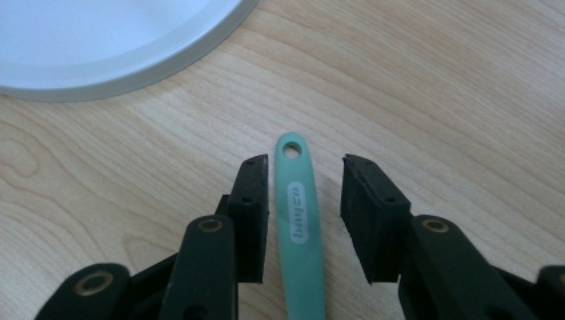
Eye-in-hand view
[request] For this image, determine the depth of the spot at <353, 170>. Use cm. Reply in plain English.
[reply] The spot at <353, 170> lies at roughly 9.0 cm from the camera.
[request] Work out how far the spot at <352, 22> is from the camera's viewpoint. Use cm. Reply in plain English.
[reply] The z-distance from the camera to the spot at <352, 22> is 14.8 cm.
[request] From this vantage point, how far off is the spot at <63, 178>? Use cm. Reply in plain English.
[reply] The spot at <63, 178> has a depth from the camera of 12.9 cm.
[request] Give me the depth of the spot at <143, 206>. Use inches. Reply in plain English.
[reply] The camera sees the spot at <143, 206> at a depth of 5.0 in.
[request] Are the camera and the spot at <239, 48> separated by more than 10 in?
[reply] no
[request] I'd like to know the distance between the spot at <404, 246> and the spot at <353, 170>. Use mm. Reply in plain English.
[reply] Straight-line distance, the spot at <404, 246> to the spot at <353, 170>: 27 mm.
